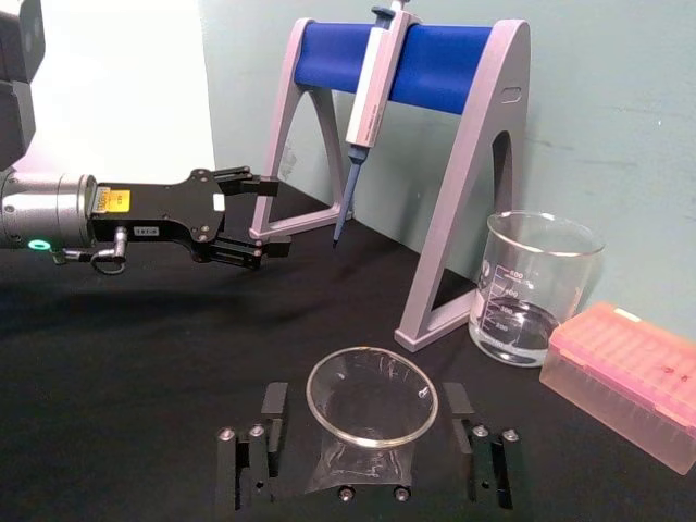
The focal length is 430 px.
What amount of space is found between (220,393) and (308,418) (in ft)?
0.24

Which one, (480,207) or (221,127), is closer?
(480,207)

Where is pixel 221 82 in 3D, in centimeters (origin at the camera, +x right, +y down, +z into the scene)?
(-26.7, -38.7, 91.9)

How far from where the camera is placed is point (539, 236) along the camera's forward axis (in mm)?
397

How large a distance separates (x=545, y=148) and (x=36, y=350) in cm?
49.8

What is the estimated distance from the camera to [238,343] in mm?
389

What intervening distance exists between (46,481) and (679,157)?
49.8 cm

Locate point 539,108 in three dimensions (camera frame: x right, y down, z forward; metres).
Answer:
(0.184, -0.145, 0.403)

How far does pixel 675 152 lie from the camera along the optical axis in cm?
32.9

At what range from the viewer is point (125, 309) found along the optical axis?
0.43 m

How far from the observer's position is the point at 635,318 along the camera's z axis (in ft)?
1.20

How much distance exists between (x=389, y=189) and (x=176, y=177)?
0.65 metres

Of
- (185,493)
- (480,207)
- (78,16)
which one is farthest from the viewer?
(78,16)

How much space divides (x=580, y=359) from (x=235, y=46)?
80.9 centimetres

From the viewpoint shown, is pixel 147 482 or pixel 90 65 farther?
pixel 90 65

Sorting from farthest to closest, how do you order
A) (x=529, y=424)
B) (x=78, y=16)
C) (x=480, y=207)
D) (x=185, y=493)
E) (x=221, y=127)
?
(x=221, y=127) → (x=78, y=16) → (x=480, y=207) → (x=529, y=424) → (x=185, y=493)

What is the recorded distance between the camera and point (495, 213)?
400 mm

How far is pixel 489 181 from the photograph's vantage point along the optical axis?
46.2cm

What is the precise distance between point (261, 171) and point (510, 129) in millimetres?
616

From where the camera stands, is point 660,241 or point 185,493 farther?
point 660,241

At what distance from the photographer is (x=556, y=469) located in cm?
29.2

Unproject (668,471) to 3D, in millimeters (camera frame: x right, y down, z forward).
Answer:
(224, 146, 294)

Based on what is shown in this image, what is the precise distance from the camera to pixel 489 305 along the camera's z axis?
378 mm
